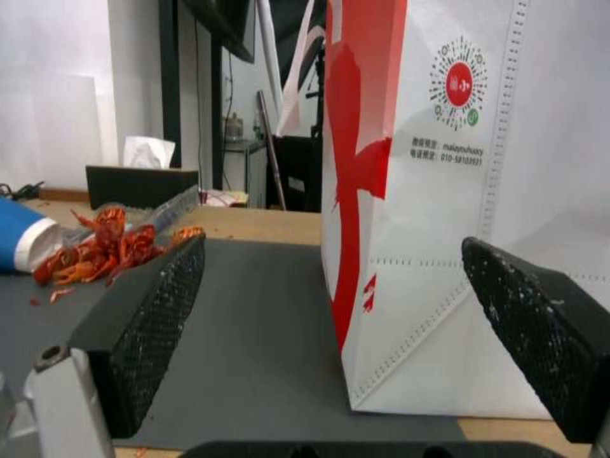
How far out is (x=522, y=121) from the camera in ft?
0.711

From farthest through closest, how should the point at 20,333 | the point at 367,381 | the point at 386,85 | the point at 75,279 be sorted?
the point at 75,279 → the point at 20,333 → the point at 367,381 → the point at 386,85

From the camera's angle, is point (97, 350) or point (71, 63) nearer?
point (97, 350)

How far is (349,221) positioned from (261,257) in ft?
0.992

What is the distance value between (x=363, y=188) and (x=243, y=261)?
0.329 metres

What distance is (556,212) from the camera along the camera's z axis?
227mm

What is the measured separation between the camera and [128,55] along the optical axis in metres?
0.845

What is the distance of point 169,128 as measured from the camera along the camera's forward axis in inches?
37.19

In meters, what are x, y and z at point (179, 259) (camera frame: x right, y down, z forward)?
(-0.041, 0.007, 0.099)

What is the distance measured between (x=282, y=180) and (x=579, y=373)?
2835 mm

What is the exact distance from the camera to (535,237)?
231mm

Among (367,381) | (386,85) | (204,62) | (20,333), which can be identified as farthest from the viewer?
(204,62)

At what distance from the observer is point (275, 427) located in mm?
241

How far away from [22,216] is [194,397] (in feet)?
1.246

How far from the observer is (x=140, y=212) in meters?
0.709

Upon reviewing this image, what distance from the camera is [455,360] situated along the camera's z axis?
24.6 centimetres

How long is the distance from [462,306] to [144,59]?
1.007 m

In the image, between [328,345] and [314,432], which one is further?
[328,345]

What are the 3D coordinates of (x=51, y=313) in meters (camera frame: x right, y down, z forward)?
(-0.292, 0.072, 0.351)

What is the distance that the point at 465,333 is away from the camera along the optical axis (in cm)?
24.2

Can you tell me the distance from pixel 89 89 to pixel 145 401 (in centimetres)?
86.9

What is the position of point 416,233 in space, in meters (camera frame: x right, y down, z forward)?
(0.080, 0.002, 0.226)

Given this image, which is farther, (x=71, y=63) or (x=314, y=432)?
(x=71, y=63)
